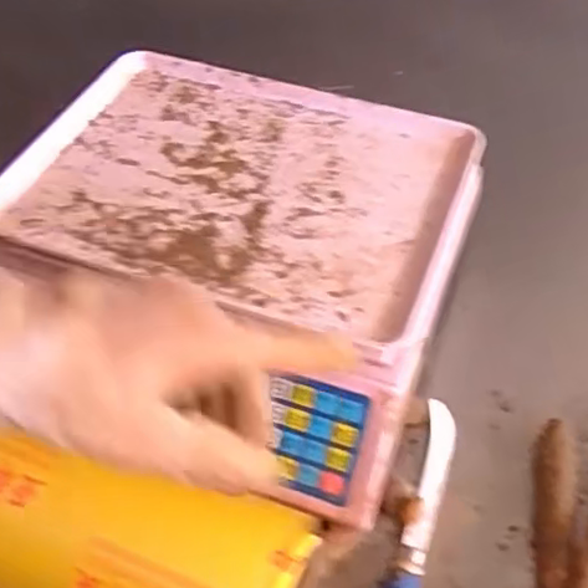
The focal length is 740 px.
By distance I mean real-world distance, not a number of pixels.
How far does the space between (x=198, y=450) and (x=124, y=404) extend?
0.034 meters

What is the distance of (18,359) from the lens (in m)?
0.294

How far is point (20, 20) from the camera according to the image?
4.564ft

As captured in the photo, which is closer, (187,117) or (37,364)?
(37,364)

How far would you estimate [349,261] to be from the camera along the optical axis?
20.52 inches

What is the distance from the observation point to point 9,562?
17.91 inches

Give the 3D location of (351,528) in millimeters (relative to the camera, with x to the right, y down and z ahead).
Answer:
(40, 154, 513)

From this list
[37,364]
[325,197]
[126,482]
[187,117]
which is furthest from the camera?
[187,117]

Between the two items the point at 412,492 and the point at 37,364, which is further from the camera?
the point at 412,492

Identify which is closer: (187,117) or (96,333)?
(96,333)

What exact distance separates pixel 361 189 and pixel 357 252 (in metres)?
0.064

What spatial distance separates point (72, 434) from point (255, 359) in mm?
78

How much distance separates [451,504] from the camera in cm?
53.6

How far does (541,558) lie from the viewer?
494 mm

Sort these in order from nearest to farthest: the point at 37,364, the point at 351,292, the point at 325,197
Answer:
the point at 37,364, the point at 351,292, the point at 325,197

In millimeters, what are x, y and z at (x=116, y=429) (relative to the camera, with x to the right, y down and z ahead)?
(-66, 50, 297)

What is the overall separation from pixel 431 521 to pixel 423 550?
0.077 ft

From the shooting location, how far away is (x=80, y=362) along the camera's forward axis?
29.6 cm

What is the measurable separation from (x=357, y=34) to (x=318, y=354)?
105.2 cm

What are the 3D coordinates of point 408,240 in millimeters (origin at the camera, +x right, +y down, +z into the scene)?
(83, -39, 529)

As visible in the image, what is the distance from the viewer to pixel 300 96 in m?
0.628

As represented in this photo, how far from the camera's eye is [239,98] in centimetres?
63.7

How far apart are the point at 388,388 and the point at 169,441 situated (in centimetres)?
22.1
